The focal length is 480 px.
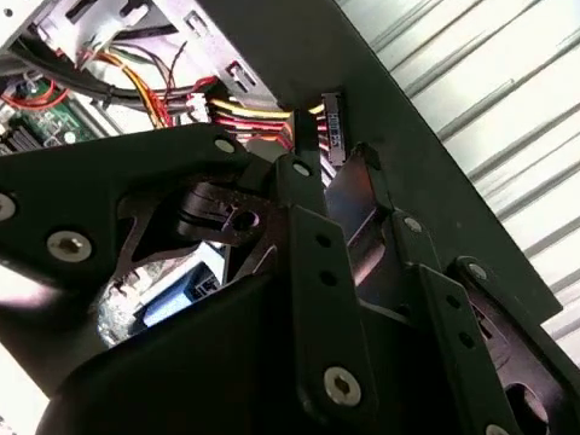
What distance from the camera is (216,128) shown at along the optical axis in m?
0.12

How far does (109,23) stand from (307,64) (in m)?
0.17

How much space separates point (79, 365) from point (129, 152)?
42mm

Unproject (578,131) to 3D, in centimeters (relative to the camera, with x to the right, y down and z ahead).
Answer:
(20.6, -6.2, 33.2)

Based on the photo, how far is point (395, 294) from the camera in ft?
0.34

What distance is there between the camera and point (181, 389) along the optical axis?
0.06 m

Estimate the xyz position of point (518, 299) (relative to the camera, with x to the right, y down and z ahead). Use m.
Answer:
(0.091, 0.032, 0.189)

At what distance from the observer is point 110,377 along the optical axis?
0.06m

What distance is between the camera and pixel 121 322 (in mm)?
404

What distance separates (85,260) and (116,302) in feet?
1.15

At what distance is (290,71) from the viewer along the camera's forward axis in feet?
0.54

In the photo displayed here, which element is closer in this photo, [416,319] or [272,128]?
[416,319]

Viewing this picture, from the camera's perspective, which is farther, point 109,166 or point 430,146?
point 430,146

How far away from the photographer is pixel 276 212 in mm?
104

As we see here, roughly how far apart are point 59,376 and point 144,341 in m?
0.01

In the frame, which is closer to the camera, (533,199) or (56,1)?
(56,1)

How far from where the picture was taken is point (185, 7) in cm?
16.2
